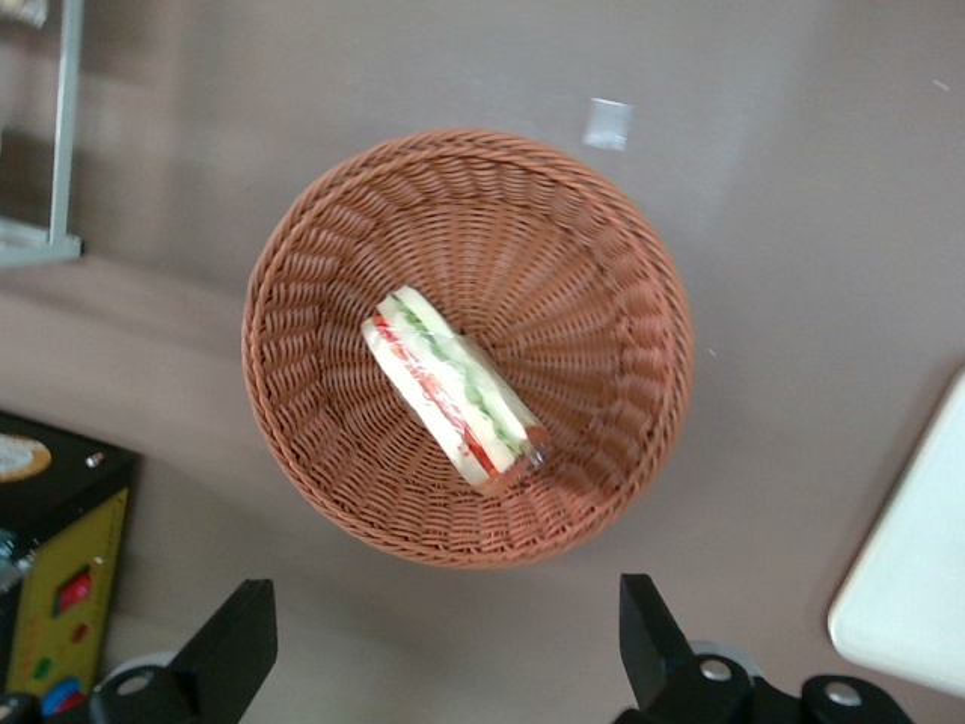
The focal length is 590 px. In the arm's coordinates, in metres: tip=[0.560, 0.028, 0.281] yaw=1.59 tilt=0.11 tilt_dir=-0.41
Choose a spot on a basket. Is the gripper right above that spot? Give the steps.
Basket: pixel (603, 288)
Where the gripper would land: (479, 372)
Error right in the image ≈ 0.084 m
Error up in the image ≈ 0.040 m
Image right, in the arm's axes = (cos(yaw), sin(yaw)) = (cos(1.59), sin(1.59)) = (-0.019, 1.000)
Image up, in the arm's axes = (-sin(yaw), cos(yaw)) = (-1.000, -0.019)
Move = error right * image right + error up * image up = 0.084 * (-0.019, 1.000) + 0.040 * (-1.000, -0.019) = (-0.042, 0.083) m
Goal = tip + move = (0.560, 0.028) + (-0.042, 0.083) = (0.518, 0.111) m
Length of the move = sqrt((-0.042)^2 + 0.083^2) = 0.093 m
Lined up (within 0.02 m)? 0.093 >= 0.02, so no
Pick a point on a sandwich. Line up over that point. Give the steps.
Sandwich: pixel (450, 392)
Where the gripper would land: (479, 372)
Error right in the image ≈ -0.017 m
Error up in the image ≈ -0.010 m
Image right, in the arm's axes = (cos(yaw), sin(yaw)) = (cos(1.59), sin(1.59)) = (-0.019, 1.000)
Image up, in the arm's axes = (-sin(yaw), cos(yaw)) = (-1.000, -0.019)
Move = error right * image right + error up * image up = -0.017 * (-0.019, 1.000) + (-0.010) * (-1.000, -0.019) = (0.010, -0.017) m
Goal = tip + move = (0.560, 0.028) + (0.010, -0.017) = (0.570, 0.011) m
Length of the move = sqrt(0.010^2 + (-0.017)^2) = 0.01972 m
Lined up before moving (within 0.02 m)? 0.01972 < 0.02, so yes
